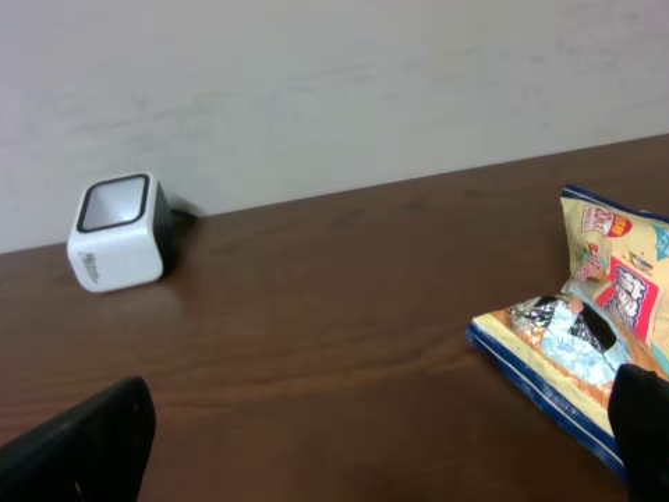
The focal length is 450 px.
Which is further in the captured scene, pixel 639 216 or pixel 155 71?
pixel 155 71

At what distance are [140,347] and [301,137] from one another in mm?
305

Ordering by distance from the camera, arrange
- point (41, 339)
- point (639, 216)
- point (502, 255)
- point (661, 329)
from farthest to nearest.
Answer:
point (41, 339)
point (502, 255)
point (639, 216)
point (661, 329)

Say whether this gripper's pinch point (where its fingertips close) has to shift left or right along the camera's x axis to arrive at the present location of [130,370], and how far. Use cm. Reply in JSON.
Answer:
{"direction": "left", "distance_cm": 17.3}

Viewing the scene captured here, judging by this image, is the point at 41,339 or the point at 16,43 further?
the point at 16,43

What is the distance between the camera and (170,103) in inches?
21.49

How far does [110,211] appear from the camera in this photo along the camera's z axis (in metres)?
0.498

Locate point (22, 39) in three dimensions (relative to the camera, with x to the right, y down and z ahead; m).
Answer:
(-0.334, -0.228, 0.512)

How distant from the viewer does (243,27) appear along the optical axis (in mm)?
506

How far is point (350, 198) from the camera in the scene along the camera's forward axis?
0.574 m

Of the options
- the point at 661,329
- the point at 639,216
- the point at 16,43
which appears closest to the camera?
the point at 661,329

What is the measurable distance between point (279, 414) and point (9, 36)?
50.3 centimetres

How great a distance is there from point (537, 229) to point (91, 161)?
0.527m

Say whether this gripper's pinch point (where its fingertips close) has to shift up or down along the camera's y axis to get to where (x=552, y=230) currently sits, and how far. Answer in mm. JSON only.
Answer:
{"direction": "up", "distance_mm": 54}

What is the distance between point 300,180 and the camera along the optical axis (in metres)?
0.594

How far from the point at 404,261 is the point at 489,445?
0.671 ft

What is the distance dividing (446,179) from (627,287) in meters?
0.302

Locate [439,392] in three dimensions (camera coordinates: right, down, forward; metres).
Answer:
(0.070, 0.094, 0.295)

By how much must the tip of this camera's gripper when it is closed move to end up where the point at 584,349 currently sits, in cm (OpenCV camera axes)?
(12.9, 1.9, 14.1)

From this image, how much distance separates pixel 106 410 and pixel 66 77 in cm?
56.5

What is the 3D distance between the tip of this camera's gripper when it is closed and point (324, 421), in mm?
214

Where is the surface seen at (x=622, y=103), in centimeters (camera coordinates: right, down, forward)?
(36.9, -18.9, 54.6)

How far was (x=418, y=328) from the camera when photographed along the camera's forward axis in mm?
350

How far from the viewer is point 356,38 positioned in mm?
511

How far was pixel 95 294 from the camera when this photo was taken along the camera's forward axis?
498 millimetres

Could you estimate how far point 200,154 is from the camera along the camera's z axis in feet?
1.890

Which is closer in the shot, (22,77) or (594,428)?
(594,428)
